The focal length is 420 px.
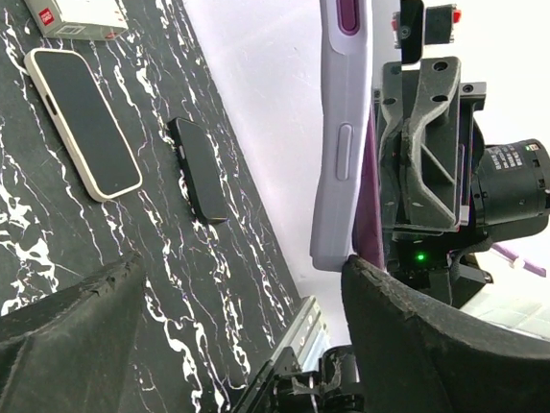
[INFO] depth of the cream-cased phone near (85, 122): 38.8 cm.
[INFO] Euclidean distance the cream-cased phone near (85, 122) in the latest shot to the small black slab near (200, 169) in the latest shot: 20.1 cm.
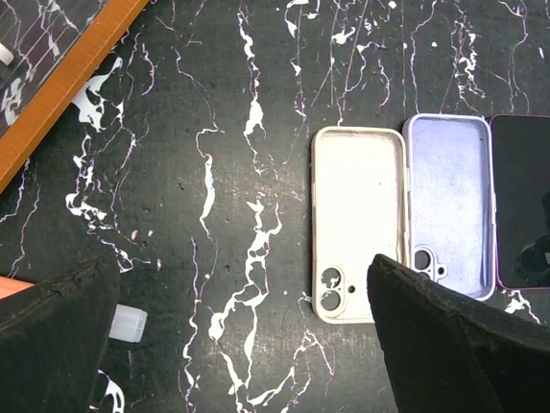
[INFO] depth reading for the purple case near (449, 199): 34.8 cm.
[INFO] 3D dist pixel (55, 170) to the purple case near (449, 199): 30.8 cm.
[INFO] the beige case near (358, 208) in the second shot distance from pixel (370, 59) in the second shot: 12.4 cm.
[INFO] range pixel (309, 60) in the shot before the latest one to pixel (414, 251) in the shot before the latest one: 49.7 cm.
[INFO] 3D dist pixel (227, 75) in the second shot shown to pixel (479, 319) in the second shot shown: 27.7 cm.
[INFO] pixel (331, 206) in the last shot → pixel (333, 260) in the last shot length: 4.3 cm.
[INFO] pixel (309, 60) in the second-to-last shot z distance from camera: 73.8 cm.
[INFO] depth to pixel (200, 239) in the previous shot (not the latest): 52.8 cm.
